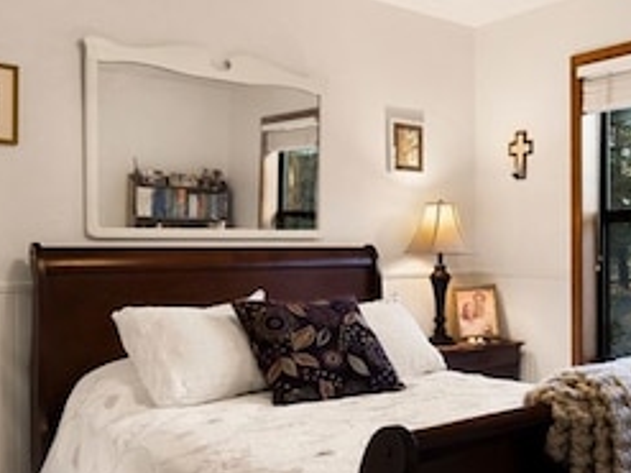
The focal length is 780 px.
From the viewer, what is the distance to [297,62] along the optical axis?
370cm

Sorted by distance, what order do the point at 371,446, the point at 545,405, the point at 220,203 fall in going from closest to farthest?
the point at 371,446, the point at 545,405, the point at 220,203

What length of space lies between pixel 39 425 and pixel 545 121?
2.57 m

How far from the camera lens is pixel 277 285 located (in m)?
3.43

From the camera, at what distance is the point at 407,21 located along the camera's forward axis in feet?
13.2

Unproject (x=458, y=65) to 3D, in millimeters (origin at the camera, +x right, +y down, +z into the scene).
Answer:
(792, -937, 4220)

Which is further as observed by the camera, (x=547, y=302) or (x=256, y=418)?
(x=547, y=302)

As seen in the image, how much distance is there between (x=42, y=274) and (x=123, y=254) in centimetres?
30

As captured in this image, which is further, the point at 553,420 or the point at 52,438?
the point at 52,438

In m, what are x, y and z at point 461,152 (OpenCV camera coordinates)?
(0.80, -0.46, 4.20)

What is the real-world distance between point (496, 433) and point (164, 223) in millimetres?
2176

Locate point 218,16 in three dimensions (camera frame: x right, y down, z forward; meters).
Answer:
(-0.38, -0.93, 3.50)

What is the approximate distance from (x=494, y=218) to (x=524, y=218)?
0.23 m

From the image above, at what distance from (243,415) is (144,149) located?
134 centimetres

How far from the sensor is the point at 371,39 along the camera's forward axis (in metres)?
3.92

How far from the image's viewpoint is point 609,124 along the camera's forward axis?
12.1ft

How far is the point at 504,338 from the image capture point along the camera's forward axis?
13.1 ft

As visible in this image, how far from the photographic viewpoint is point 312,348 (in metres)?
2.67

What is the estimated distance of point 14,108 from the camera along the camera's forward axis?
3088 mm

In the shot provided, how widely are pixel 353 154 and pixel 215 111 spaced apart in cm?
73

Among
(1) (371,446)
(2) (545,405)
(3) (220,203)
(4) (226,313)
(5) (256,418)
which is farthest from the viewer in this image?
(3) (220,203)

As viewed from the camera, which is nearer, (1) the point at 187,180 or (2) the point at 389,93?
(1) the point at 187,180

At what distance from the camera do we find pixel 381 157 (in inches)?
154
